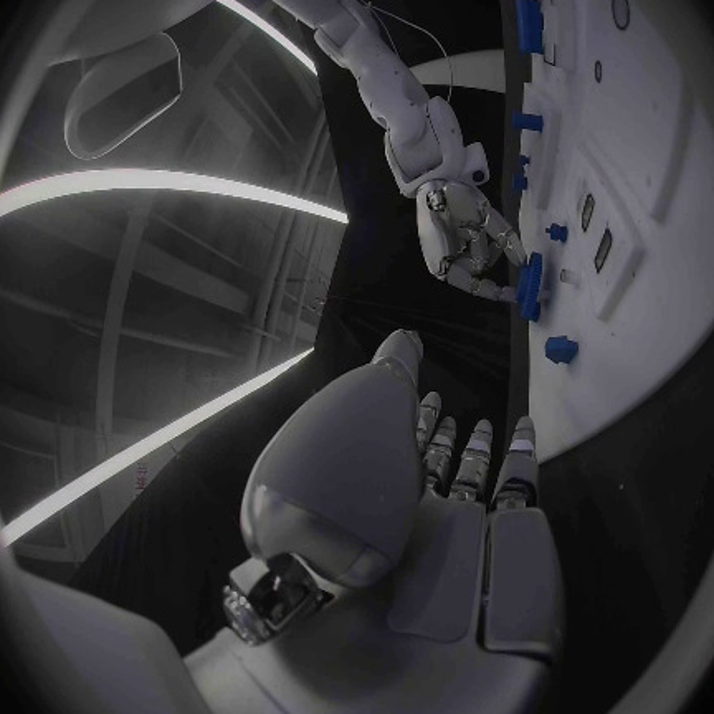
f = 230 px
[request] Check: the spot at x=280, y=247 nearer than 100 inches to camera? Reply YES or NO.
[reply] YES
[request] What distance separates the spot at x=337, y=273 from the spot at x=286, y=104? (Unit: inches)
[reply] approx. 77.3 inches
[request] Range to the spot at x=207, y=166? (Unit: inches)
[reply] approx. 61.7 inches
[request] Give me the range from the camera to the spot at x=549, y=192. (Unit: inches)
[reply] approx. 5.7 inches
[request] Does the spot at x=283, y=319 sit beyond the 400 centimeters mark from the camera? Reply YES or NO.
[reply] NO
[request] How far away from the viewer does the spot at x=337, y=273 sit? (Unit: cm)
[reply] approx. 137.3 centimeters
